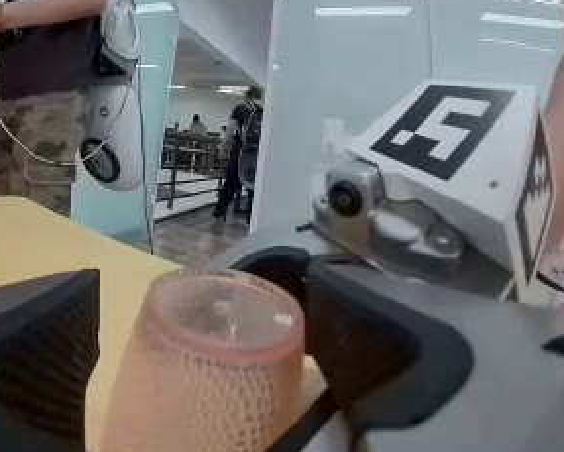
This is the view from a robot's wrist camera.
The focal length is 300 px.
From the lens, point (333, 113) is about 192.5 centimeters away.
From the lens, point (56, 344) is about 6.4 centimeters away.
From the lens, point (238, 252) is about 16.8 centimeters away.
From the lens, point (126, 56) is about 67.4 centimeters away.
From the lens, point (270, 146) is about 205.5 centimeters away.
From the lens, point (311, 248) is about 15.4 centimeters away.
